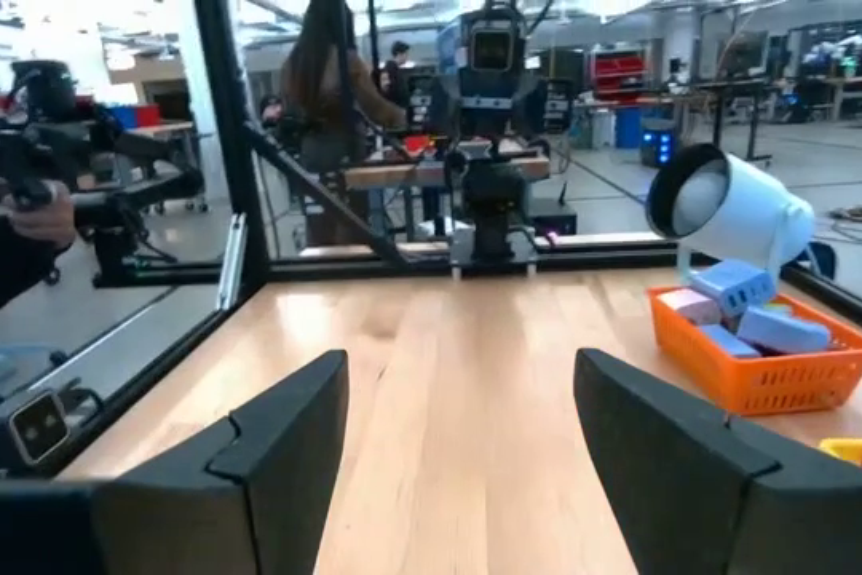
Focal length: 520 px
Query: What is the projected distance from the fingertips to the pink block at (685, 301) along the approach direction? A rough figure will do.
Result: 34 cm
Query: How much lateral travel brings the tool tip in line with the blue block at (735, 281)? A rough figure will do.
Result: 27 cm to the right
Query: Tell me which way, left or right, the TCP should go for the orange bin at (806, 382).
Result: right
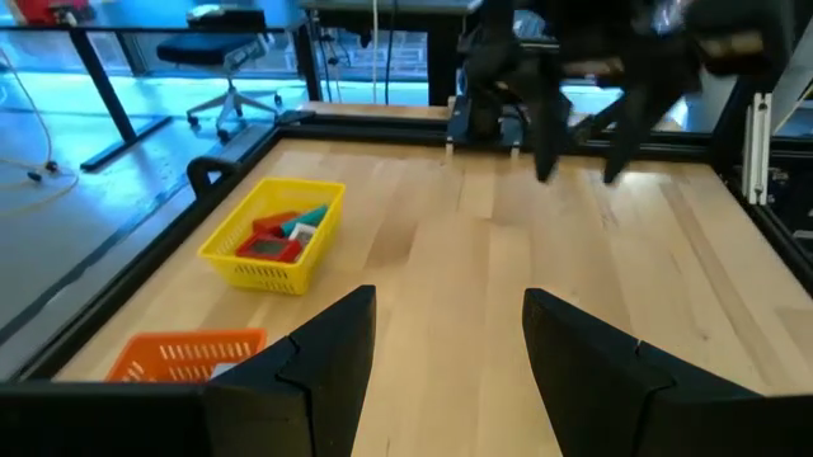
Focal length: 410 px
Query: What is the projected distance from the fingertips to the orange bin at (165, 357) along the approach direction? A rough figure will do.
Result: 19 cm
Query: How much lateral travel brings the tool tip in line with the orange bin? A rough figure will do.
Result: 22 cm to the left
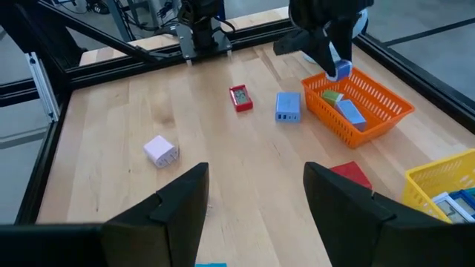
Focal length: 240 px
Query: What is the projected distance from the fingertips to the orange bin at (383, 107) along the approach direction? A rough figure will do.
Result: 32 cm
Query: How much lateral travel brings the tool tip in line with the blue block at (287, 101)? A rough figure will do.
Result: 9 cm to the right
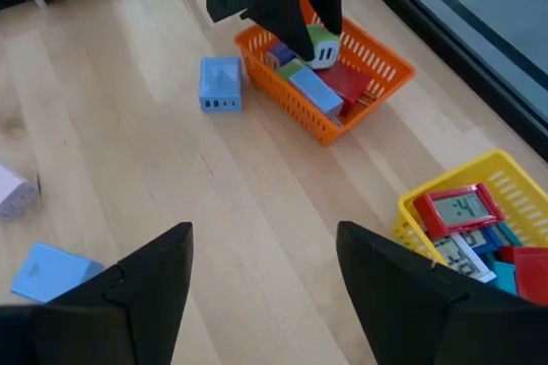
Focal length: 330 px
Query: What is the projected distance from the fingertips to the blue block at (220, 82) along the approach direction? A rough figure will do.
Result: 27 cm
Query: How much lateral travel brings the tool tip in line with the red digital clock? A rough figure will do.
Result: 17 cm to the right
